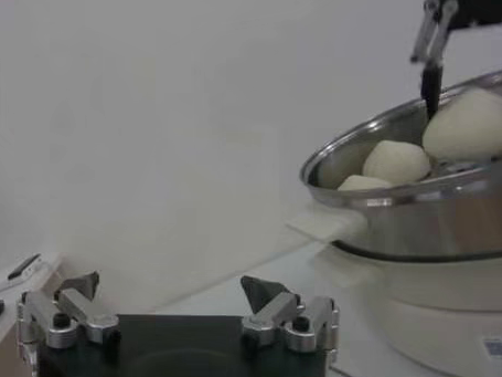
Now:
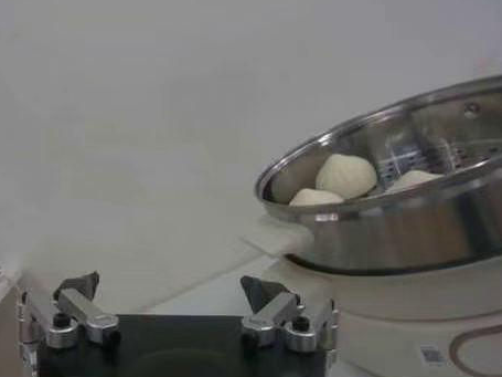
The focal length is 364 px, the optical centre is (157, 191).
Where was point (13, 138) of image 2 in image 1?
[54, 129]
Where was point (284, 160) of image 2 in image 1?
[330, 147]
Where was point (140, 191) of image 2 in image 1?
[178, 181]
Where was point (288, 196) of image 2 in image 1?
[336, 182]
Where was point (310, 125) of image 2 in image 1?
[354, 112]
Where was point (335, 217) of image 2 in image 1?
[389, 202]
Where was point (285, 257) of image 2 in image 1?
[332, 244]
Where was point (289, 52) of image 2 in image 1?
[333, 37]
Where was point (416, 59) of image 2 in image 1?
[473, 40]
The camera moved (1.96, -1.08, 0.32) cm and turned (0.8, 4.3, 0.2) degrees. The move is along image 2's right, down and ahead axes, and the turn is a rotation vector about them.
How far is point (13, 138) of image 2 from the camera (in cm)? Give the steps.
Match in image 1: (54, 129)
Lens distortion: small
Corrected for the turn = (54, 129) rotated by (-0.8, -4.3, -0.2) degrees = (24, 133)
Disparity in x = 24 - 13 = 11 px
Pixels from centre = 24 - 157 = -133 px
Depth = (focal length * move right - pixels from centre * move ahead) / disparity = (364 * 1.96 - (-133) * 0.32) / 11 = (713.44 - (-42.56)) / 11 = 756 / 11 = 68.7 cm
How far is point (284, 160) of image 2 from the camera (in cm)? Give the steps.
Match in image 1: (330, 147)
Lens distortion: small
Corrected for the turn = (330, 147) rotated by (-0.8, -4.3, -0.2) degrees = (297, 153)
Disparity in x = 297 - 284 = 13 px
Pixels from centre = 297 - 157 = 140 px
Depth = (focal length * move right - pixels from centre * move ahead) / disparity = (364 * 1.96 - 140 * 0.32) / 13 = (713.44 - 44.8) / 13 = 668.64 / 13 = 51.4 cm
